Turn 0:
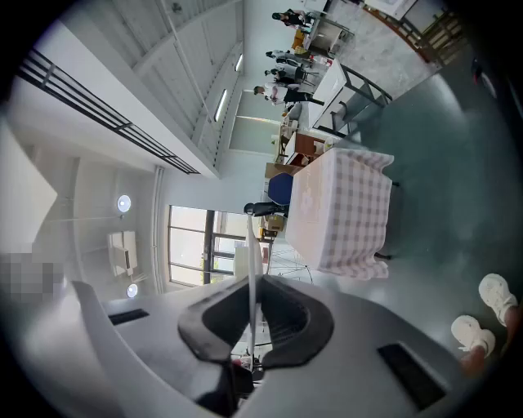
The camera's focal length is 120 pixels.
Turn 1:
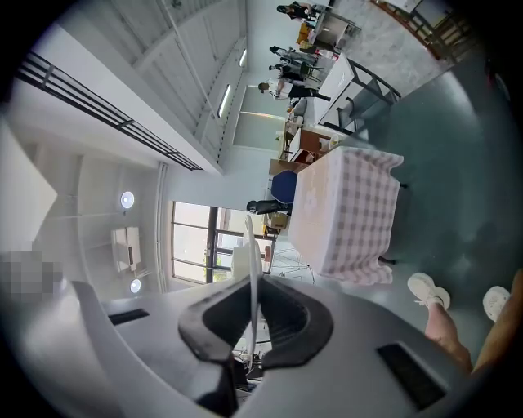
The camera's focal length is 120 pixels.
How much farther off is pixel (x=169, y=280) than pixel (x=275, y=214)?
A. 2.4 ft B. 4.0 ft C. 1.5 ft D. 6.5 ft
A
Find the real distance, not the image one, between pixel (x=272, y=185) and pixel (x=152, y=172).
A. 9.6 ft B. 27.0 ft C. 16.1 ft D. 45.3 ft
C
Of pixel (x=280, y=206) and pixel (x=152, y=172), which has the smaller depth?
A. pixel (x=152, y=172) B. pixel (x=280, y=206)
B
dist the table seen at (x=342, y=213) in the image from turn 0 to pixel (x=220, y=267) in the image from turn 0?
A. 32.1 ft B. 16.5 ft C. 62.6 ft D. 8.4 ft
B
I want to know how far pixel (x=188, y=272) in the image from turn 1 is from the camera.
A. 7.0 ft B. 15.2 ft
B
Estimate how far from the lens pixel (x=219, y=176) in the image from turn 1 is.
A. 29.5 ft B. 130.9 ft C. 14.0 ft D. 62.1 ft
C
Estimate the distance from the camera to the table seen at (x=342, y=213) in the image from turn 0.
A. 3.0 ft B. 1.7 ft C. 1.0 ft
B
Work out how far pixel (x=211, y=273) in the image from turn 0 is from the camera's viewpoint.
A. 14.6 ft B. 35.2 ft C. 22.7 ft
A
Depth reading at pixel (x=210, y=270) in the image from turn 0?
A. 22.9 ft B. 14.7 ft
B
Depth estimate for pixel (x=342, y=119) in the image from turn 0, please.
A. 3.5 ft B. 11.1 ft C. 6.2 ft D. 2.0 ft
A
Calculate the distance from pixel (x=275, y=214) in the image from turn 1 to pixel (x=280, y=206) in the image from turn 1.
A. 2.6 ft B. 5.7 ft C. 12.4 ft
B
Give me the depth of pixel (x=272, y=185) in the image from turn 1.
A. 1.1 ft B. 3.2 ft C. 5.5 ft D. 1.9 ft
C
